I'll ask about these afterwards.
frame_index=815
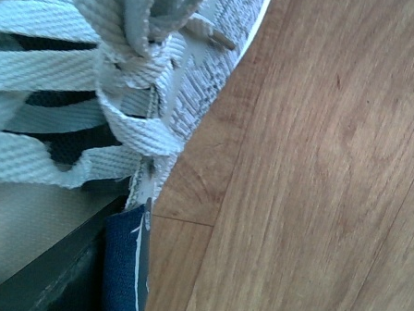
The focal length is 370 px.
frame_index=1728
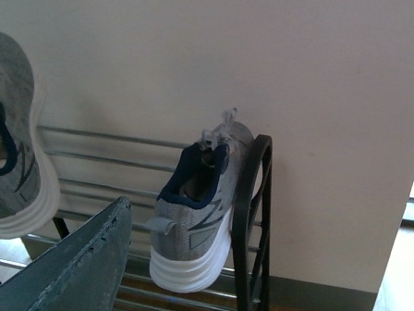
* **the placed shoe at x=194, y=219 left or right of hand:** left
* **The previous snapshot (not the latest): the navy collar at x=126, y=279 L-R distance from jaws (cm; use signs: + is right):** -3.4
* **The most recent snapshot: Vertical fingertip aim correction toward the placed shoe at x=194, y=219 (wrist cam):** down
